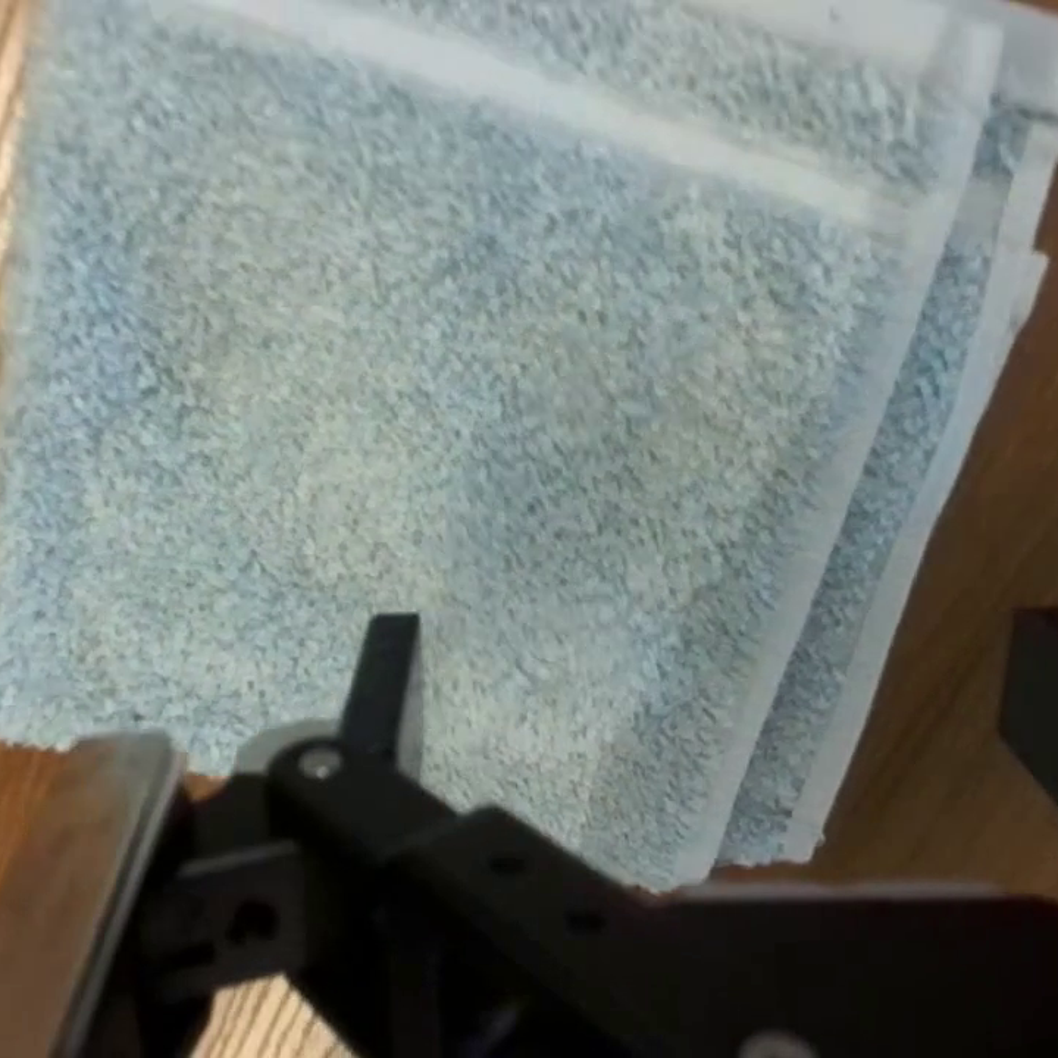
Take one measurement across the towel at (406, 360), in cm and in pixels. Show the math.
Physical size ≈ 16.1 cm
Edges: (11, 271), (863, 463)
Apparent size = √((863 − 11)² + (463 − 271)²) = 873 px
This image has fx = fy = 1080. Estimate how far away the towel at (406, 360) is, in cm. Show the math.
Distance = focal length × physical size ÷ apparent size = 1080 × 16.1 ÷ 873 = 19.9 cm
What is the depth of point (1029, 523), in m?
0.23
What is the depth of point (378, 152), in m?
0.19
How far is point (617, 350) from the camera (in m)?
0.20
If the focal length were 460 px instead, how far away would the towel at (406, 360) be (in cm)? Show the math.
Distance = focal length × physical size ÷ apparent size = 460 × 16.1 ÷ 873 = 8.5 cm
